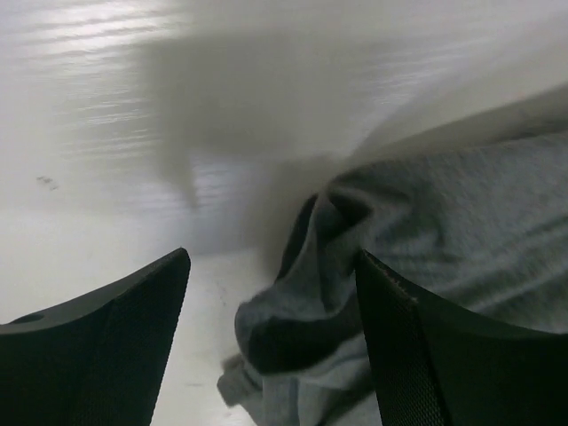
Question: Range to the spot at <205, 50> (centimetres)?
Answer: 12.2 cm.

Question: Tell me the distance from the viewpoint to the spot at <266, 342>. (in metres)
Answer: 0.183 m.

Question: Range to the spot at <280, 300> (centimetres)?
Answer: 16.9 cm.

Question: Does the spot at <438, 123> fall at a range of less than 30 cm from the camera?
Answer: Yep.

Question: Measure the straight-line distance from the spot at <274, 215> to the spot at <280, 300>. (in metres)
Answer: 0.041 m.

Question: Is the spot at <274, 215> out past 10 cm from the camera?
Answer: Yep.

